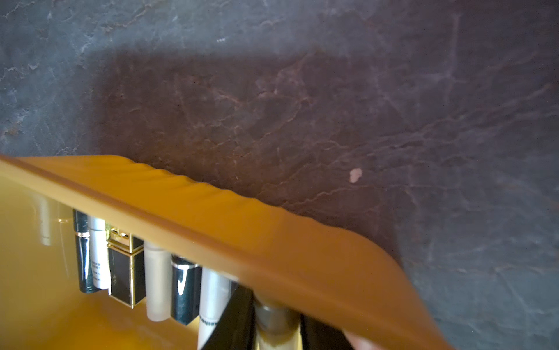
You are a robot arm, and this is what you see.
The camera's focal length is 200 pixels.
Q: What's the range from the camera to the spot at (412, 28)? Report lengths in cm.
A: 8.2 cm
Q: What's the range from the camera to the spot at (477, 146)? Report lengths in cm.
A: 8.3 cm
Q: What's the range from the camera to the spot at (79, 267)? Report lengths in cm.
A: 14.5 cm
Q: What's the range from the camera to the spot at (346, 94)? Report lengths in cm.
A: 9.4 cm
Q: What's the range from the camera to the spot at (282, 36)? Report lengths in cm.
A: 9.8 cm
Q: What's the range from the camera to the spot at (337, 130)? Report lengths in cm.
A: 9.8 cm
